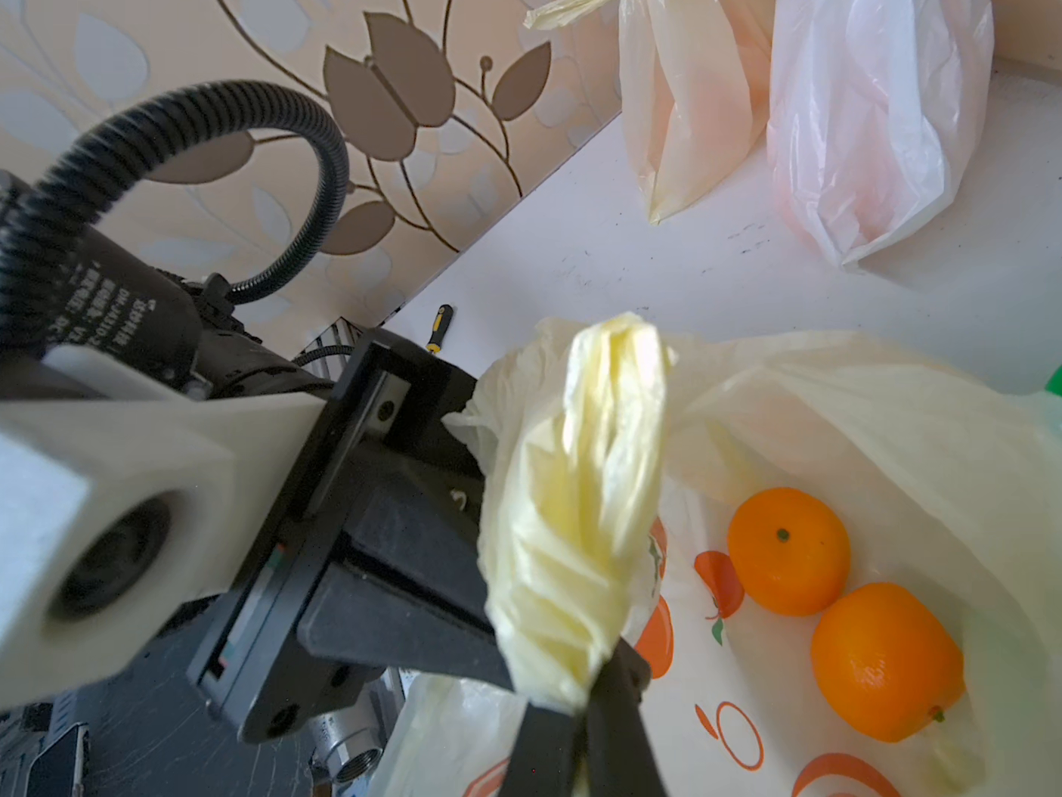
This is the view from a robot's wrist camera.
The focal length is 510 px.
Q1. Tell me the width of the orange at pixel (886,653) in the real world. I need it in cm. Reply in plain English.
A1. The breadth of the orange at pixel (886,653) is about 7.0 cm.

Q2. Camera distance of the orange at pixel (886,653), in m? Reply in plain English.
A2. The distance between the lens and the orange at pixel (886,653) is 0.259 m.

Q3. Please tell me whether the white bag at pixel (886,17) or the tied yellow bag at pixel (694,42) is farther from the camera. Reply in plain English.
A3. As for the white bag at pixel (886,17) and the tied yellow bag at pixel (694,42), the farther away is the tied yellow bag.

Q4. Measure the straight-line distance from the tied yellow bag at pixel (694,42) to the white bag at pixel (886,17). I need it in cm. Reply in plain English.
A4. The white bag at pixel (886,17) lies at a distance from the tied yellow bag at pixel (694,42) of about 16.9 cm.

